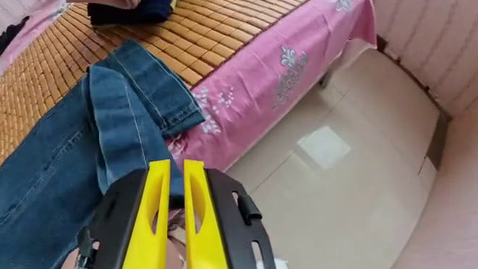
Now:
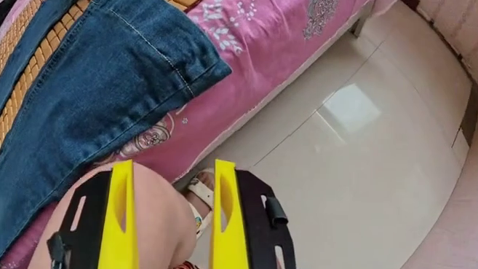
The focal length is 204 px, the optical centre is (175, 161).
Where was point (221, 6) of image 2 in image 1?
[206, 96]
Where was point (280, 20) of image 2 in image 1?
[252, 104]
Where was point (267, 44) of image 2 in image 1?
[240, 124]
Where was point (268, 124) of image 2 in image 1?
[243, 172]
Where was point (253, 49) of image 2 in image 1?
[229, 129]
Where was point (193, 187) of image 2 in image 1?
[177, 231]
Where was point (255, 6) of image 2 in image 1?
[233, 94]
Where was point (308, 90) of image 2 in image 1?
[279, 139]
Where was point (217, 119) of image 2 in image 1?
hidden
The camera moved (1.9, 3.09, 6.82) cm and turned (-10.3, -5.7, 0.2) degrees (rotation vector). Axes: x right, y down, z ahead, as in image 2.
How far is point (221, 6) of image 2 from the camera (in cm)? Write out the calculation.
Match in image 1: (206, 96)
Lens distortion: too large to triangulate
Depth by eye ≈ 18.4 cm
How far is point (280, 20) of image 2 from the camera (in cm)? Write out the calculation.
Match in image 1: (252, 104)
Lens distortion: too large to triangulate
Depth by eye ≈ 19.1 cm
